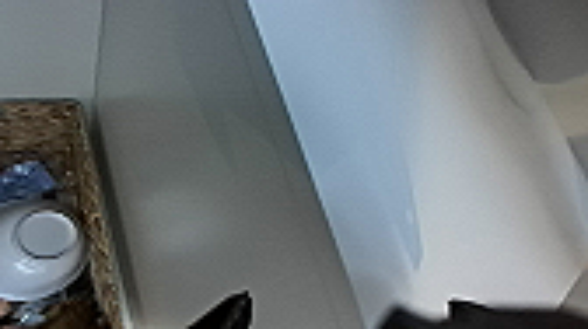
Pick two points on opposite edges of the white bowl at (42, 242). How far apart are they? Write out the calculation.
Physical size: about 16.9 cm
Edge pixels: (42, 201), (42, 295)
Apparent size = 295 - 201 = 94 px
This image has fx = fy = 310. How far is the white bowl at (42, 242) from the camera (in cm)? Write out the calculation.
Distance from the camera = focal length * physical size / apparent size = 310 * 16.9 / 94 = 55.7 cm
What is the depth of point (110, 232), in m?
0.549
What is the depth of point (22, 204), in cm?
58.6
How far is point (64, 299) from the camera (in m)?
0.583
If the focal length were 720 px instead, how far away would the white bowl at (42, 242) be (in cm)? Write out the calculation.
Distance from the camera = focal length * physical size / apparent size = 720 * 16.9 / 94 = 129.4 cm
